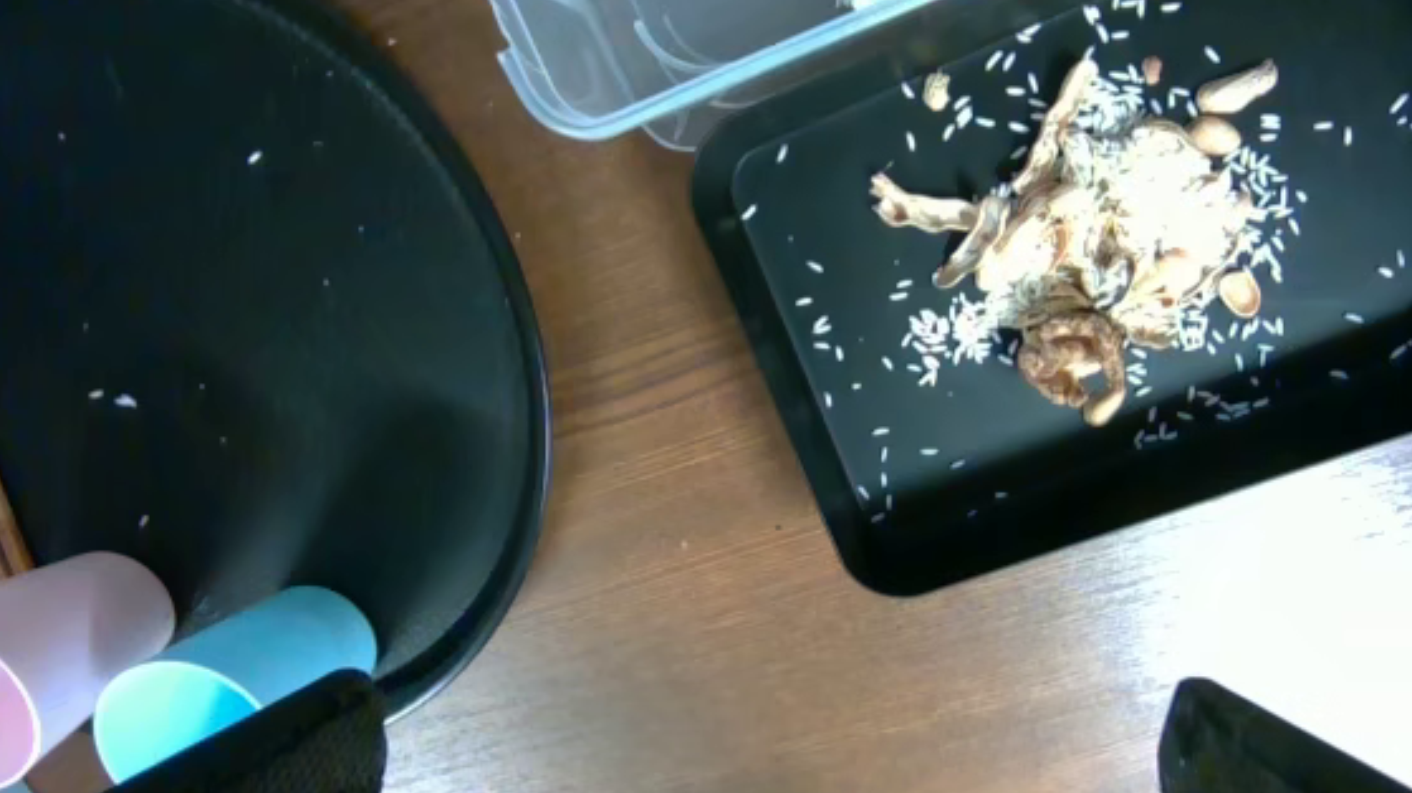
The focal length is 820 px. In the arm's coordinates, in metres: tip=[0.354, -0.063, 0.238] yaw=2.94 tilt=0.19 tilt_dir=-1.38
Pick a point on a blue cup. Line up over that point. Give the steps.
Blue cup: pixel (301, 637)
Spot straight below the gripper: (816, 353)
Offset right in the picture ≈ -0.210 m
Offset up in the picture ≈ -0.116 m
Picture right, in the arm's axes = (cos(yaw), sin(yaw)) = (cos(2.94), sin(2.94)) = (-0.980, 0.200)
Picture up, in the arm's axes = (-sin(yaw), cos(yaw)) = (-0.200, -0.980)
Move = offset right × picture right + offset up × picture up = -0.210 × (-0.980, 0.200) + (-0.116) × (-0.200, -0.980) = (0.229, 0.072) m
Goal = tip + move = (0.354, -0.063) + (0.229, 0.072) = (0.583, 0.009) m
Length of the move = √(0.229² + 0.072²) = 0.240 m
Lined up before moving (within 0.02 m)? 0.240 ≥ 0.02, so no
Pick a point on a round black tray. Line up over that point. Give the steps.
Round black tray: pixel (256, 357)
Spot straight below the gripper: (816, 353)
Offset right in the picture ≈ -0.241 m
Offset up in the picture ≈ -0.006 m
Picture right, in the arm's axes = (cos(yaw), sin(yaw)) = (cos(2.94), sin(2.94)) = (-0.980, 0.200)
Picture up, in the arm's axes = (-sin(yaw), cos(yaw)) = (-0.200, -0.980)
Move = offset right × picture right + offset up × picture up = -0.241 × (-0.980, 0.200) + (-0.006) × (-0.200, -0.980) = (0.237, -0.042) m
Goal = tip + move = (0.354, -0.063) + (0.237, -0.042) = (0.591, -0.105) m
Length of the move = √(0.237² + (-0.042)²) = 0.241 m
Lined up before moving (within 0.02 m)? 0.241 ≥ 0.02, so no
